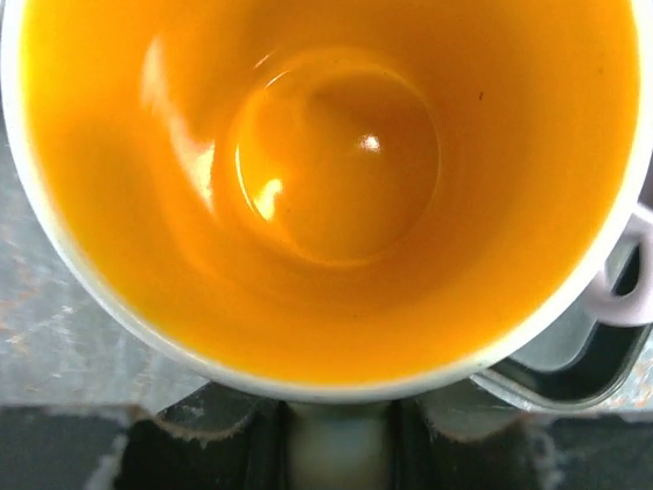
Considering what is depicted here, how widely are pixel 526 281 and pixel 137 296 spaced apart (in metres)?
0.057

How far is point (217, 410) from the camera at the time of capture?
0.075 m

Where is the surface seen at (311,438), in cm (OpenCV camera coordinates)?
(-0.3, 3.5, 9.0)

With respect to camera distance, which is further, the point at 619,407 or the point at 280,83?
the point at 619,407

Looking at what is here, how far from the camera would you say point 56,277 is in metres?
0.279

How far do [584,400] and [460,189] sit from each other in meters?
0.191

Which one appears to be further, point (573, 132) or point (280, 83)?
point (280, 83)

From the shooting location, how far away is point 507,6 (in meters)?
0.089

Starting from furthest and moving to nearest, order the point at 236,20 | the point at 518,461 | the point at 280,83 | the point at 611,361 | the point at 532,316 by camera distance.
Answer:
the point at 611,361 > the point at 280,83 > the point at 236,20 > the point at 532,316 > the point at 518,461

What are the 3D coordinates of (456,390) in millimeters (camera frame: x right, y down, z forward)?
(22, 25, 84)

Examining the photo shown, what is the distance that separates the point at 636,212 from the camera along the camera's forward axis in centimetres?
19.4

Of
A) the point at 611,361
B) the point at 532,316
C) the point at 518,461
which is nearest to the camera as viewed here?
the point at 518,461

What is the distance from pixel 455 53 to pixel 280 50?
0.048m

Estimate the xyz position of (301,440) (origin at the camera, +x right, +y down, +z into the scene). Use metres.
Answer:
(-0.004, 0.035, 0.091)

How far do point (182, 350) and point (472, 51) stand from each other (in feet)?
0.281

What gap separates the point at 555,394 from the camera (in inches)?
10.30

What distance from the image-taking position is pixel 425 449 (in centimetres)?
6.3

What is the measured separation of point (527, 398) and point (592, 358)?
0.164 ft

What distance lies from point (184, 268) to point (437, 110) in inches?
3.30

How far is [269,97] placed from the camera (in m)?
0.145

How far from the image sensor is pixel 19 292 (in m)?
0.279

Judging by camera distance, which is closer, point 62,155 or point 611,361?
point 62,155

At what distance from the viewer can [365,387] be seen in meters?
0.068
